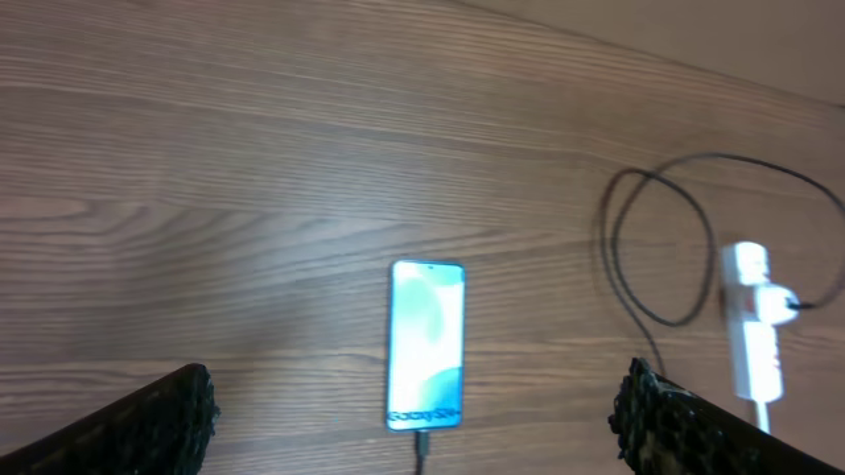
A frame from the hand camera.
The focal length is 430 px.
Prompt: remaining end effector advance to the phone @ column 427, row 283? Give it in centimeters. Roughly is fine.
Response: 29

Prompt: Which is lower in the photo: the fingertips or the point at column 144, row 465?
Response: the point at column 144, row 465

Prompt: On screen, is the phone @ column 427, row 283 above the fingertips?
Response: yes

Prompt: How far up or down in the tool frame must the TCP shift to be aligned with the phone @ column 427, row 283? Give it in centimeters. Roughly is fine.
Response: 15 down

